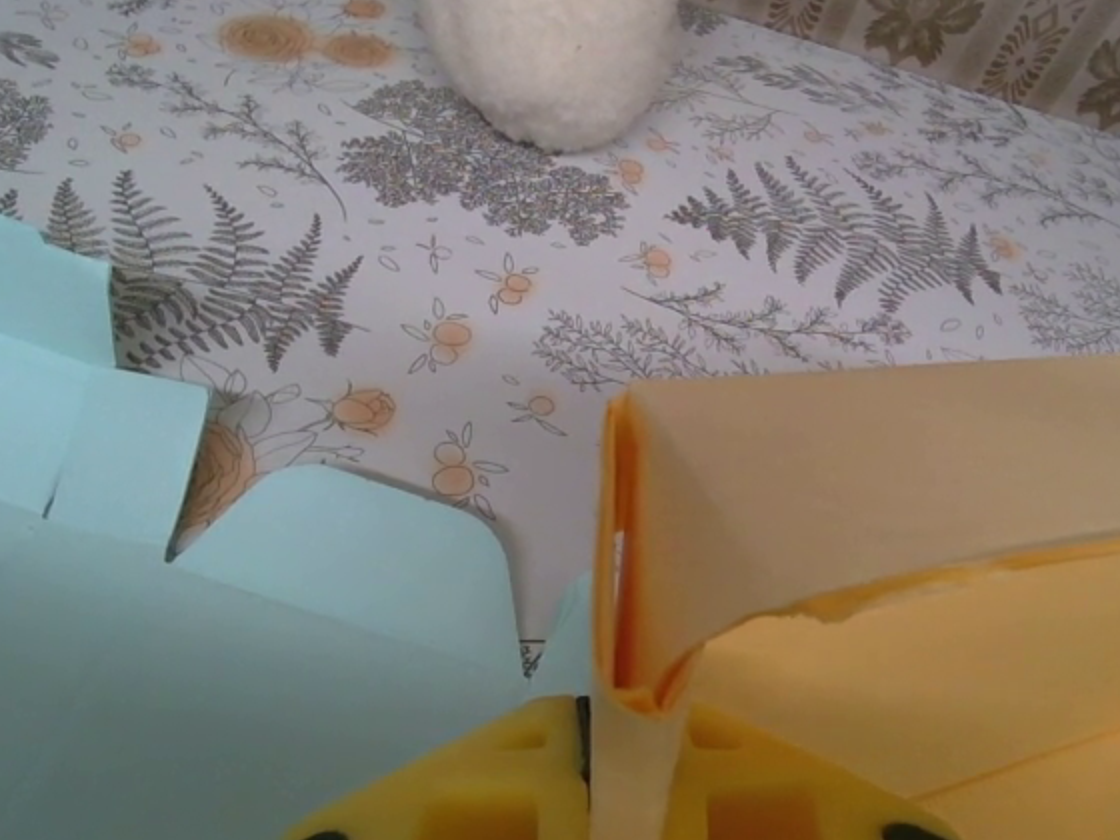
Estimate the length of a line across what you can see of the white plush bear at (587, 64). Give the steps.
True span ≈ 9.6 cm
Edges: (443, 64), (673, 64)
Span in the image = 673 − 443 = 230 px
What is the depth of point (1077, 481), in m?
0.060
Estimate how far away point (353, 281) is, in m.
0.283
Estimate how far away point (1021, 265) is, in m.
0.368
